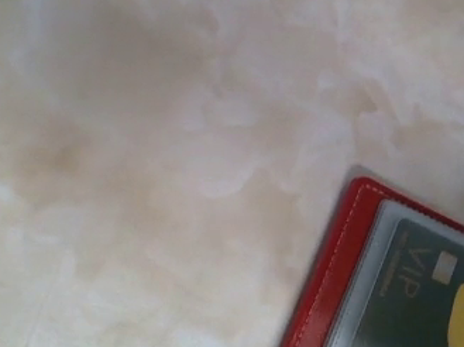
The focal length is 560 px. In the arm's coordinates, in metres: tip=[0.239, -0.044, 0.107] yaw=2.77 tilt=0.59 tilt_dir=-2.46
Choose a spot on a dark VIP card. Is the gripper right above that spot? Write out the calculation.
Dark VIP card: at (408, 295)
Going straight down, the gripper lands at: (131, 220)
Gap right in the image ≈ 0.100 m
Gap up in the image ≈ -0.030 m
Image right, in the arm's axes = (cos(yaw), sin(yaw)) = (cos(2.77), sin(2.77)) = (-0.932, 0.363)
Image up, in the arm's axes = (-sin(yaw), cos(yaw)) = (-0.363, -0.932)
Move = gap right × image right + gap up × image up = 0.100 × (-0.932, 0.363) + (-0.030) × (-0.363, -0.932) = (-0.082, 0.064) m
Target = tip + move = (0.239, -0.044) + (-0.082, 0.064) = (0.157, 0.020) m
Distance to move = √((-0.082)² + 0.064²) = 0.104 m
Lined up (within 0.02 m)? 0.104 ≥ 0.02, so no
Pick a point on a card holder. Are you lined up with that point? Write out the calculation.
Card holder: at (319, 326)
Going straight down, the gripper lands at: (131, 220)
Gap right in the image ≈ 0.067 m
Gap up in the image ≈ -0.040 m
Image right, in the arm's axes = (cos(yaw), sin(yaw)) = (cos(2.77), sin(2.77)) = (-0.932, 0.363)
Image up, in the arm's axes = (-sin(yaw), cos(yaw)) = (-0.363, -0.932)
Move = gap right × image right + gap up × image up = 0.067 × (-0.932, 0.363) + (-0.040) × (-0.363, -0.932) = (-0.048, 0.062) m
Target = tip + move = (0.239, -0.044) + (-0.048, 0.062) = (0.191, 0.018) m
Distance to move = √((-0.048)² + 0.062²) = 0.078 m
Lined up (within 0.02 m)? 0.078 ≥ 0.02, so no
